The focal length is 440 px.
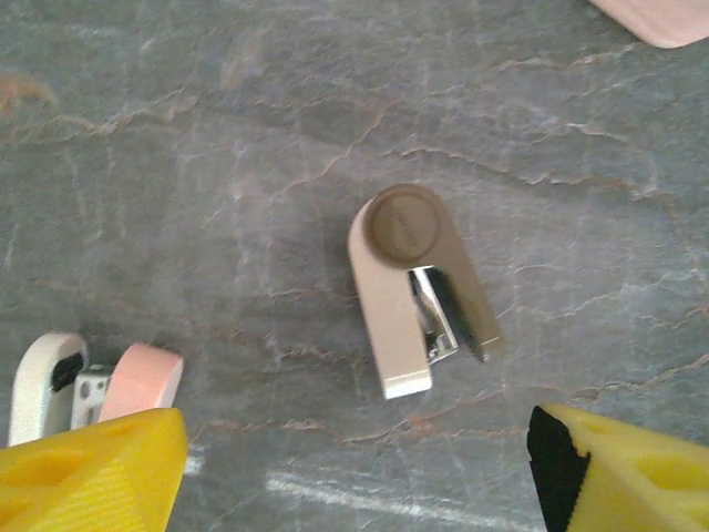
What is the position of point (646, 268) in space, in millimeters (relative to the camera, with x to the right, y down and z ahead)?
(113, 1, 164)

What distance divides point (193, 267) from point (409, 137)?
0.09 meters

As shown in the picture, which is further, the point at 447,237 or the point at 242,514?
the point at 242,514

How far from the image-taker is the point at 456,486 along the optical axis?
0.16 m

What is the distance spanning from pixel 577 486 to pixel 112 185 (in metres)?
0.16

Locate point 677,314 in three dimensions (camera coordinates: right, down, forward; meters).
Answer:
(0.126, 0.018, 0.166)

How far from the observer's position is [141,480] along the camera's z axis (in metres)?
0.08

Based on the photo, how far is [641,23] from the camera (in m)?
0.15

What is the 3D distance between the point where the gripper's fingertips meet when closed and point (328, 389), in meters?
0.07

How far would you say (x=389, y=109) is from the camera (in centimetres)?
15.5

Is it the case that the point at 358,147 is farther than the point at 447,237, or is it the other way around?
the point at 358,147

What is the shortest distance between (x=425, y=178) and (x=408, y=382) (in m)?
0.07

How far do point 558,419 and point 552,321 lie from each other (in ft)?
0.30

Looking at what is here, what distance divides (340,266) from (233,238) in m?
0.04

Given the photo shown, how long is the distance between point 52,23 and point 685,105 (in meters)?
0.23

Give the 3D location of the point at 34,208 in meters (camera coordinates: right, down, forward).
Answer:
(-0.108, -0.020, 0.148)

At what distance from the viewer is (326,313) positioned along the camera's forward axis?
0.16 m

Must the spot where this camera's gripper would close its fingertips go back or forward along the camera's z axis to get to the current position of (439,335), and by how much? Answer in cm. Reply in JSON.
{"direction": "forward", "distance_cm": 4.7}

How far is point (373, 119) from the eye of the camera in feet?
0.51

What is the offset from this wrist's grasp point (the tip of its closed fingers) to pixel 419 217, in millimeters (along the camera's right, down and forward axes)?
(20, -49, 36)

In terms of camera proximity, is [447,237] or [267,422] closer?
[447,237]

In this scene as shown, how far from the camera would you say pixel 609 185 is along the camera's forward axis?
0.532 feet

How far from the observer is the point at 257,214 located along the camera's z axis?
15.3cm

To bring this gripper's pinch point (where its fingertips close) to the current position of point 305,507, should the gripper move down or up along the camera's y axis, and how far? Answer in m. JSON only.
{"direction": "down", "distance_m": 0.053}

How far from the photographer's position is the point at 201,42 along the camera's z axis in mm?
150
